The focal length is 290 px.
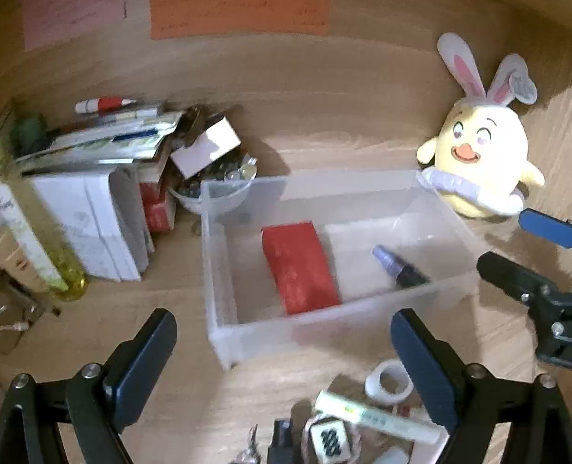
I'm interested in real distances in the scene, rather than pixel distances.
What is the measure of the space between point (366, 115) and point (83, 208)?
365 millimetres

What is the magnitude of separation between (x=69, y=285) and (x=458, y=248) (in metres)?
0.413

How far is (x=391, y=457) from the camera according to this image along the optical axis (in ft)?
0.499

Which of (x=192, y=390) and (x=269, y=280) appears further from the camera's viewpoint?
(x=269, y=280)

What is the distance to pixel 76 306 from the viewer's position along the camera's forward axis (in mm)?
234

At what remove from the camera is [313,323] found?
179 millimetres

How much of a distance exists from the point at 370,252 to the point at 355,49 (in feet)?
0.839

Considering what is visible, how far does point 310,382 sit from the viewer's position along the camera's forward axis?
0.692 feet

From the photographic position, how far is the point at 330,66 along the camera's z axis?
0.309 meters

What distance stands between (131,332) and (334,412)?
0.192m

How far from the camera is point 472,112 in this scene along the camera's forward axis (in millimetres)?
300

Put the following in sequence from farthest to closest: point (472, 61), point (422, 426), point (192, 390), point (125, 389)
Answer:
1. point (472, 61)
2. point (192, 390)
3. point (422, 426)
4. point (125, 389)

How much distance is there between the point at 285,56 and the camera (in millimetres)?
290

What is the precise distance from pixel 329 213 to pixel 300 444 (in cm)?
24.7

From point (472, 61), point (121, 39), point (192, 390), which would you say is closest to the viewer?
point (192, 390)

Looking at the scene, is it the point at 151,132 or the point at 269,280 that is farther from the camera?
the point at 269,280

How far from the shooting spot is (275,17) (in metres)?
0.253

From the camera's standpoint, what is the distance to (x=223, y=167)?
31.4cm

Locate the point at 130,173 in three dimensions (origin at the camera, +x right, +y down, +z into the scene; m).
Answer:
(-0.143, -0.055, 0.230)

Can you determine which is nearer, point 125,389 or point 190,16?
point 125,389

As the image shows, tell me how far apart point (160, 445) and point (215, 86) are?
14.57 inches

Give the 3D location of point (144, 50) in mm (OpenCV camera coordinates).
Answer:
(-160, -207, 243)

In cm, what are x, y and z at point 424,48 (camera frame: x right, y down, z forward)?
(19.4, -25.8, 30.0)
